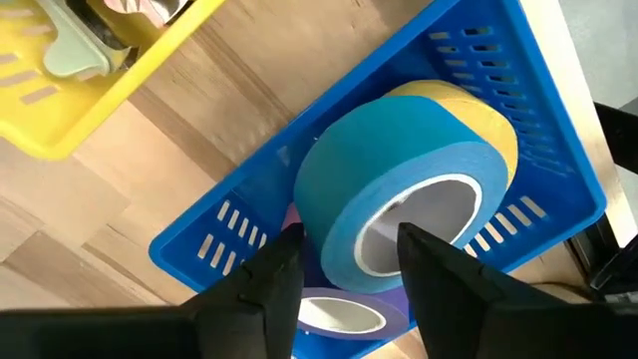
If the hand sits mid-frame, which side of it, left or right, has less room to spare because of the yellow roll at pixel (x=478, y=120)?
right

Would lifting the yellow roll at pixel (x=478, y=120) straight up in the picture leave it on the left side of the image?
no

